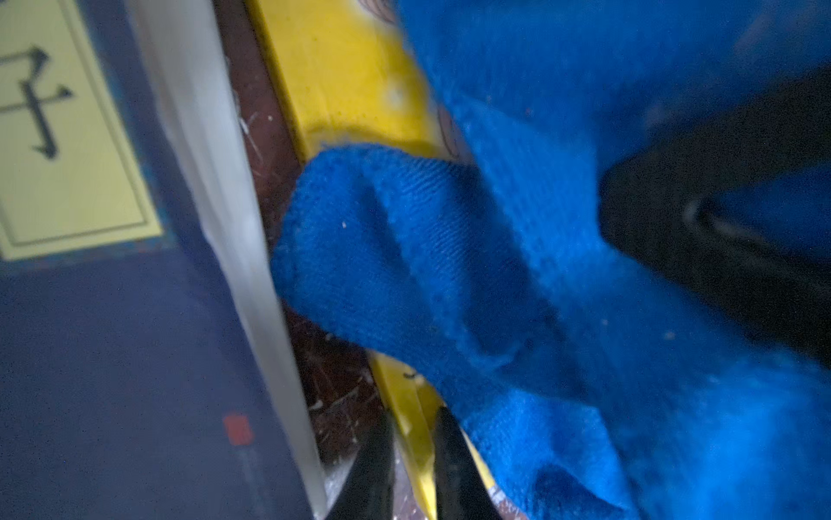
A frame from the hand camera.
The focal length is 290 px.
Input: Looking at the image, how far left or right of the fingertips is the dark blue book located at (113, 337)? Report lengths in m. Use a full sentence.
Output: The arm's lateral step to align the jaws with the dark blue book located at (113, 337) is 0.068 metres to the left.
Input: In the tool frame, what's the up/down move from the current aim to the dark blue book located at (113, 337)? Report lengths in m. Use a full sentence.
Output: Seen from the wrist camera, the dark blue book located at (113, 337) sits off the gripper axis vertically, at 0.044 metres up.
